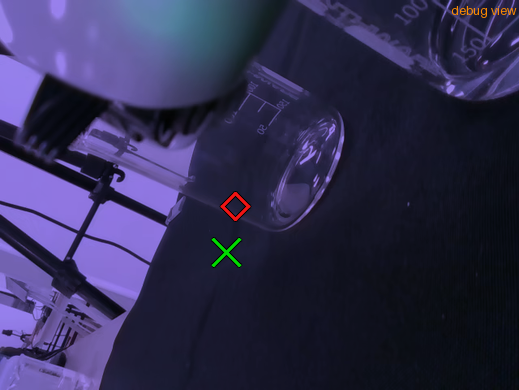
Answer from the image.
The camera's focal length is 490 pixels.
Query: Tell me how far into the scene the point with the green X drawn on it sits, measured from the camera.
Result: 11.2 inches
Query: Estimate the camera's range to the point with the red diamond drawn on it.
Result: 8.6 inches
